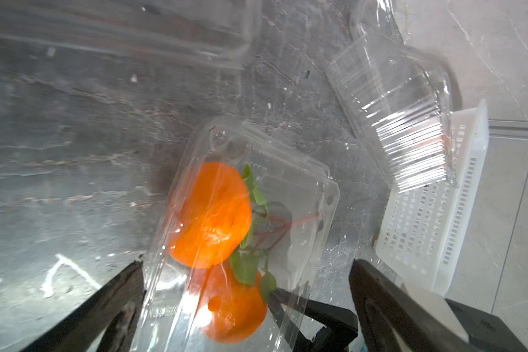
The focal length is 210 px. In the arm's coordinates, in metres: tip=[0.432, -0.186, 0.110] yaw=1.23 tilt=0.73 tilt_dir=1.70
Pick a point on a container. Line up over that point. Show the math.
Container: pixel (190, 18)
Where the gripper would land: (175, 208)
Gap right in the image ≈ 0.015 m
Gap up in the image ≈ 0.132 m
Image right, in the arm's axes = (cos(yaw), sin(yaw)) = (cos(1.23), sin(1.23)) = (0.334, 0.942)
Image up, in the arm's axes = (-sin(yaw), cos(yaw)) = (-0.942, 0.334)
Move = gap right × image right + gap up × image up = 0.015 × (0.334, 0.942) + 0.132 × (-0.942, 0.334) = (-0.119, 0.058) m
New position = tip + move = (0.432, -0.186) + (-0.119, 0.058) = (0.313, -0.128) m
Distance to move = √((-0.119)² + 0.058²) = 0.132 m
Lined up to begin with (within 0.02 m)? 0.132 ≥ 0.02, so no
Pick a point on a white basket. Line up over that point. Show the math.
White basket: pixel (425, 220)
Where the gripper would land: (175, 208)
Gap right in the image ≈ 0.411 m
Gap up in the image ≈ -0.102 m
Image right, in the arm's axes = (cos(yaw), sin(yaw)) = (cos(1.23), sin(1.23)) = (0.334, 0.942)
Image up, in the arm's axes = (-sin(yaw), cos(yaw)) = (-0.942, 0.334)
Move = gap right × image right + gap up × image up = 0.411 × (0.334, 0.942) + (-0.102) × (-0.942, 0.334) = (0.233, 0.353) m
New position = tip + move = (0.432, -0.186) + (0.233, 0.353) = (0.665, 0.167) m
Distance to move = √(0.233² + 0.353²) = 0.423 m
Lined up to begin with (within 0.02 m)? 0.423 ≥ 0.02, so no
